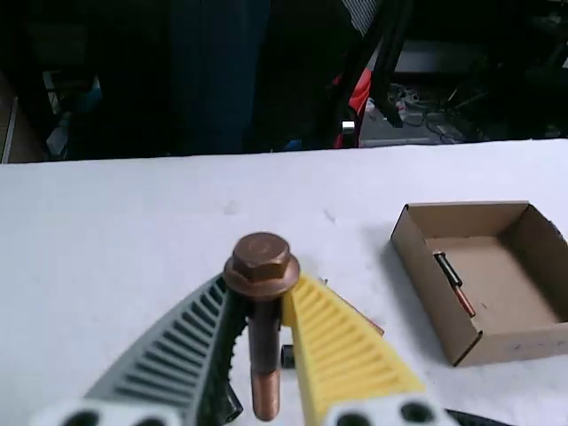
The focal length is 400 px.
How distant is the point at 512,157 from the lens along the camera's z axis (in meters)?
0.596

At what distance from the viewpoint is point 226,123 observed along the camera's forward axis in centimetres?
51.4

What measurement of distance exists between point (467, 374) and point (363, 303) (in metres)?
0.097

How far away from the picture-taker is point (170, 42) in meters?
0.453

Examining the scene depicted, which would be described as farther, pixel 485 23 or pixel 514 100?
pixel 485 23

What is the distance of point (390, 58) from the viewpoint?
6.723ft

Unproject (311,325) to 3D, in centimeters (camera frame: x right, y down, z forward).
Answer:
(0.7, 2.9, 10.2)

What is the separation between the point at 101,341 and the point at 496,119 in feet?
6.743

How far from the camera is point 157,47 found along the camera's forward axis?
0.475 m

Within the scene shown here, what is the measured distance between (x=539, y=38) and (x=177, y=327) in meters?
2.216

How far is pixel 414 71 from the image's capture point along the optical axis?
7.417 feet

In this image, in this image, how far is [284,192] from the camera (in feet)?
1.516

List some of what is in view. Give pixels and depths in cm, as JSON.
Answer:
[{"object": "copper bolt", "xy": [264, 354], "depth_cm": 13.2}]

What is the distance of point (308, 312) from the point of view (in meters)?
0.106

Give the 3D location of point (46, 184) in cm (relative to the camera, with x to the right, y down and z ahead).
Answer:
(-25.2, -3.1, 42.4)

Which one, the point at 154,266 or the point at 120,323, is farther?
the point at 154,266

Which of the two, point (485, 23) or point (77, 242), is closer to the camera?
point (77, 242)

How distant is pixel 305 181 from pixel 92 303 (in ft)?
0.867
